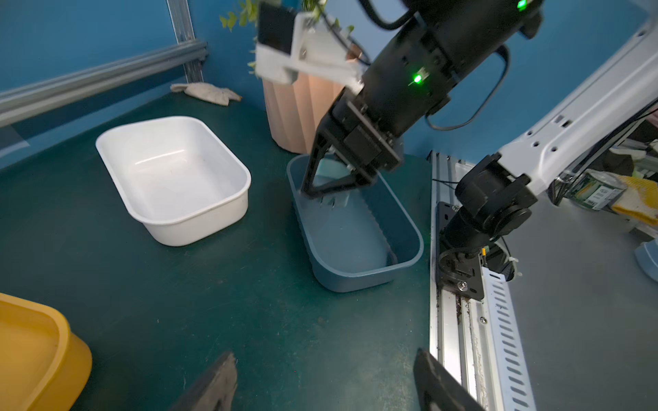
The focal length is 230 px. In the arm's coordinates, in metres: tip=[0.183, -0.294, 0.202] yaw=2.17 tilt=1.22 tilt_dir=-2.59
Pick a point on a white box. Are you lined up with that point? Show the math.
White box: pixel (199, 220)
Spot straight below the gripper: (299, 407)
Offset right in the image: about -0.149 m
Offset up in the image: about 0.178 m
Image right, in the arm's axes = (cos(yaw), sin(yaw)) = (cos(2.17), sin(2.17)) = (-0.564, 0.826)
Image up, in the arm's axes = (-sin(yaw), cos(yaw)) = (-0.826, -0.564)
Move = offset right * image right + offset up * image up = -0.149 * (-0.564, 0.826) + 0.178 * (-0.826, -0.564) = (-0.063, -0.223) m
Goal = tip + move = (0.183, -0.294) + (-0.063, -0.223) = (0.120, -0.517) m
Distance to move = sqrt((-0.063)^2 + (-0.223)^2) = 0.232 m
Lined up (within 0.02 m)? 0.232 >= 0.02, so no
